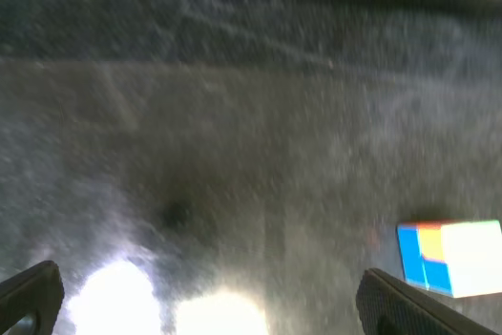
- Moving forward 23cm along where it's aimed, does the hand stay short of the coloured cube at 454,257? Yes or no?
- No
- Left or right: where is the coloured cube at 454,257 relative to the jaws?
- Confirmed: right.
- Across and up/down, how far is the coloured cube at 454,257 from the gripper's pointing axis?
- Go 18.4cm to the right and 9.1cm down.
